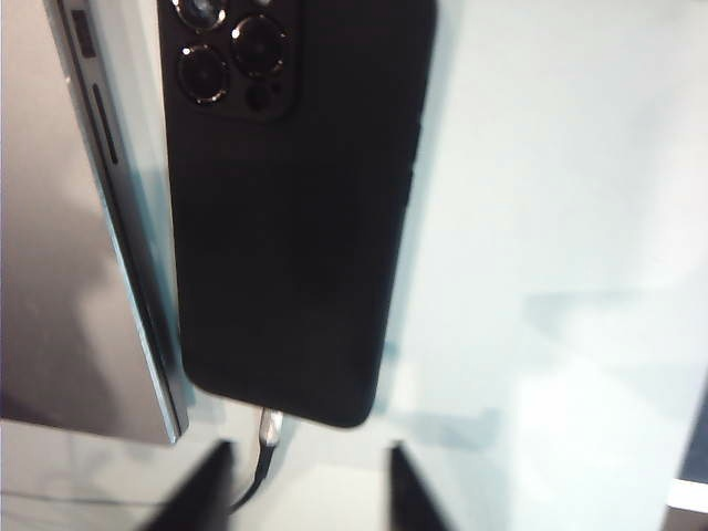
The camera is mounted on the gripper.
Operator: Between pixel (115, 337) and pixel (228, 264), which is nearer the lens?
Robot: Pixel (228, 264).
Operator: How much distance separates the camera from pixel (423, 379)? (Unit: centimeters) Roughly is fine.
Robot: 19 cm.
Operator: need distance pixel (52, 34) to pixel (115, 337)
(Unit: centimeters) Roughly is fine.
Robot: 11 cm.
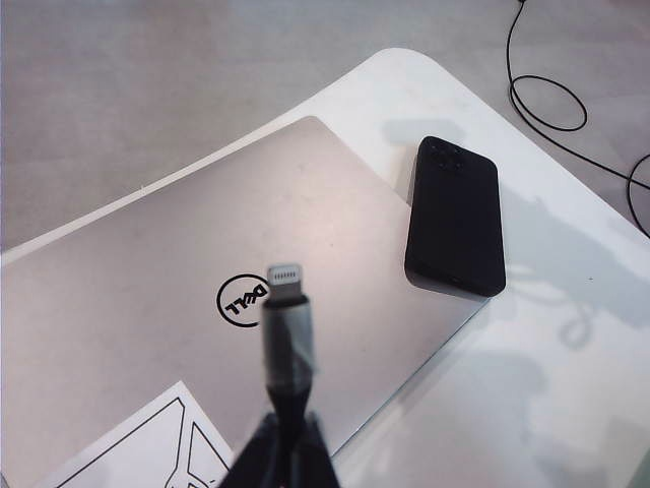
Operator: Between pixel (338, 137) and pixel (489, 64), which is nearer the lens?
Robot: Pixel (338, 137).
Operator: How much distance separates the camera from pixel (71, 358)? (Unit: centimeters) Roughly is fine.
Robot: 28 cm.
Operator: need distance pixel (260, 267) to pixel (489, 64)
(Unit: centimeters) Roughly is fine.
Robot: 169 cm.
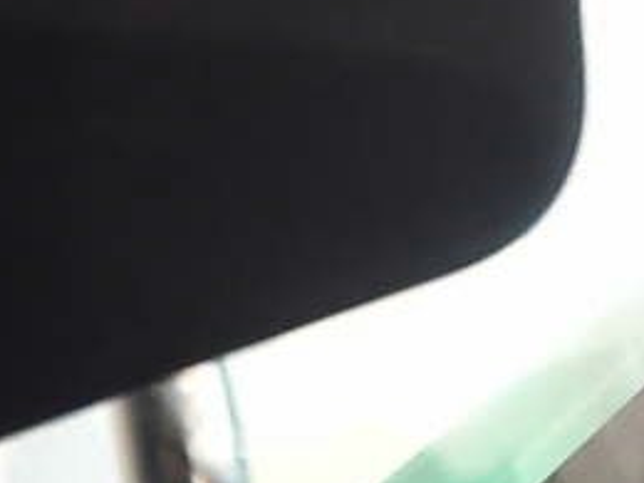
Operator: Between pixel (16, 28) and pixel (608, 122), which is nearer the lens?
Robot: Pixel (16, 28).
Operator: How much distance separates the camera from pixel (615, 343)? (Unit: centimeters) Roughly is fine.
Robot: 39 cm.
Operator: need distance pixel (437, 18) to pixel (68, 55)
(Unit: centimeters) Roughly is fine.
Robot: 3 cm.
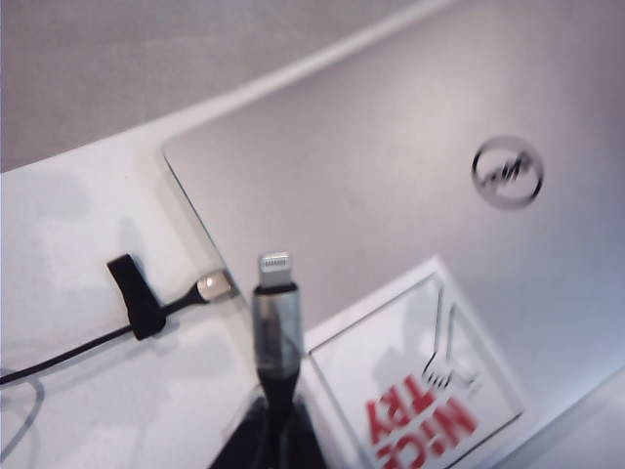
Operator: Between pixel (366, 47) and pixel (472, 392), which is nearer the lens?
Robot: Pixel (472, 392).
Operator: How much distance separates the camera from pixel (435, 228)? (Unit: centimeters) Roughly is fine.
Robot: 24 cm.
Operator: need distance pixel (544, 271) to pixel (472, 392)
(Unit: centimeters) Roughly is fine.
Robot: 8 cm.
